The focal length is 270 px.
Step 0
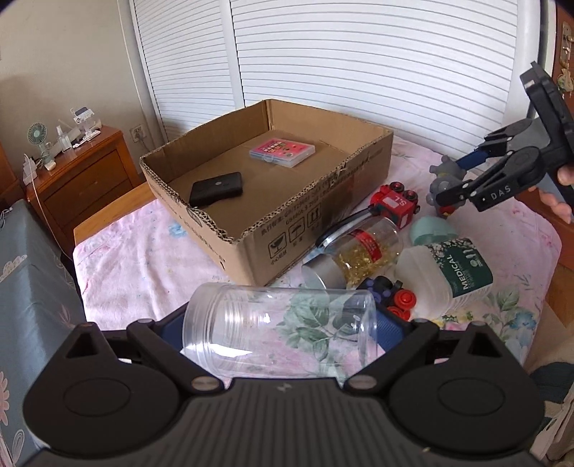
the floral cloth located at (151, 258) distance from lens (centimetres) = 29.0
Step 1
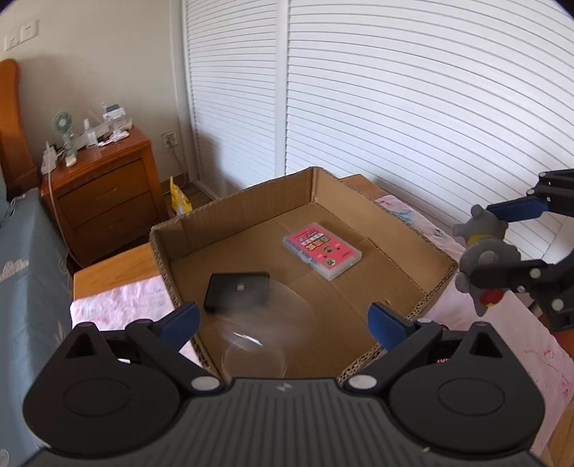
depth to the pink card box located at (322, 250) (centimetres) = 31.8
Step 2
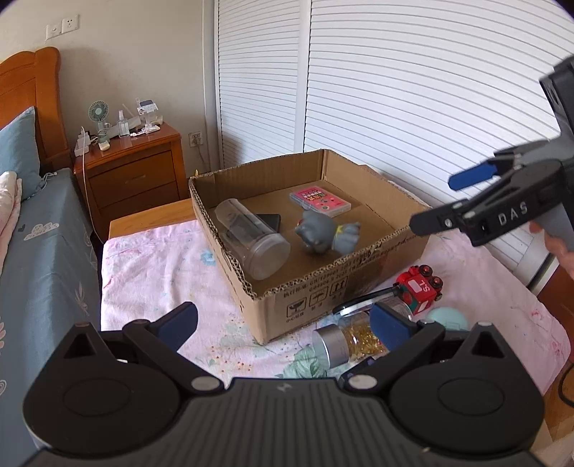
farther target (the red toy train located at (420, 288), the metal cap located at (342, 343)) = red toy train
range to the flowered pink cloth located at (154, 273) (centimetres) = 31.5
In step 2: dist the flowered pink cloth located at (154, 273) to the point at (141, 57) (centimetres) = 128.1
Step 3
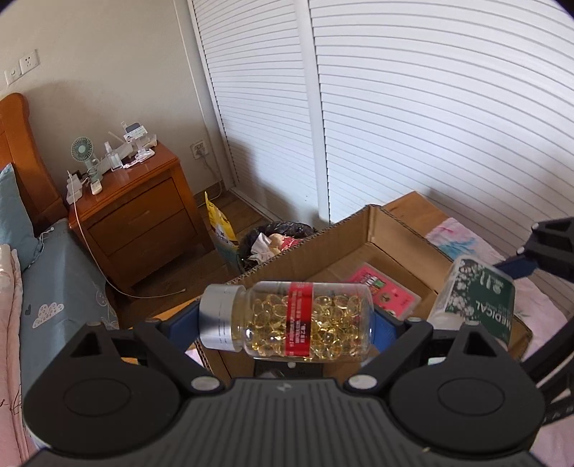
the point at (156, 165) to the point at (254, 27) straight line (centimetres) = 57.8
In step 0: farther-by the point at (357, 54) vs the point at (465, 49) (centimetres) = 15.9
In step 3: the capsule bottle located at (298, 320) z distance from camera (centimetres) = 12.3
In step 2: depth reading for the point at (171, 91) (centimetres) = 117.6
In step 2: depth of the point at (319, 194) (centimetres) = 41.7
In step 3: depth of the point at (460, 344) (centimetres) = 6.9
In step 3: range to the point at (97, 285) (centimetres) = 77.0
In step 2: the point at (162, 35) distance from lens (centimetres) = 94.5
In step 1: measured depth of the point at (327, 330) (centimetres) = 25.4
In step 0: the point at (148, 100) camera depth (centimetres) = 119.0
